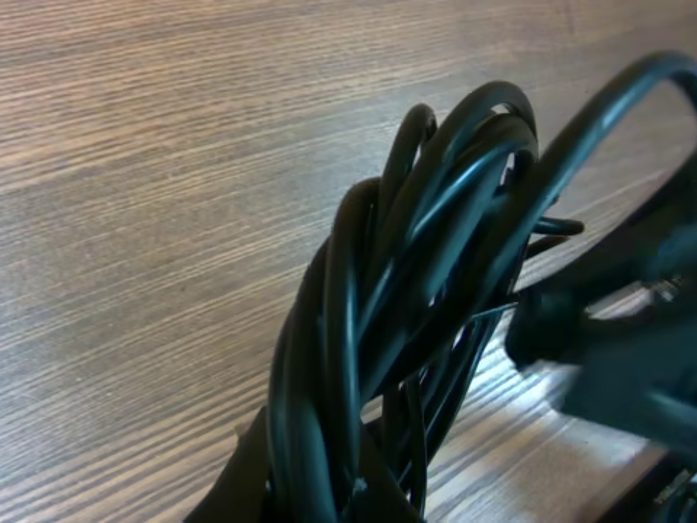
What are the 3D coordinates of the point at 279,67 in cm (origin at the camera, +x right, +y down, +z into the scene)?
(-3.8, -10.7, 25.8)

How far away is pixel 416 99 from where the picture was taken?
0.989ft

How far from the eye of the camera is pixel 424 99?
0.305 metres

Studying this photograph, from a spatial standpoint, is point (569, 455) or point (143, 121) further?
point (569, 455)

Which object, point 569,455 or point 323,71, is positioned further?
point 569,455

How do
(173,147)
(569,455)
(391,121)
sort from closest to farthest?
(173,147), (391,121), (569,455)

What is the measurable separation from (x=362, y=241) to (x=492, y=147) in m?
0.035

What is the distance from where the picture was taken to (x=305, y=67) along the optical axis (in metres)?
0.266

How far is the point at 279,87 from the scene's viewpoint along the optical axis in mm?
257

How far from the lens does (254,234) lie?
0.248m

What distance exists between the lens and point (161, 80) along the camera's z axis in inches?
8.94

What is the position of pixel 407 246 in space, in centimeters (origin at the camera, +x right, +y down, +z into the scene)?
(1.1, -0.3, 9.1)

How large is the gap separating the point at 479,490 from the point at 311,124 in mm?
259

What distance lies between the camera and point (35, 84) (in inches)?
7.88

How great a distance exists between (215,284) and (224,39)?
0.422 ft

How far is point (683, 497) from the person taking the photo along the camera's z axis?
376mm

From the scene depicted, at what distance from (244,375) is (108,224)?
101 millimetres
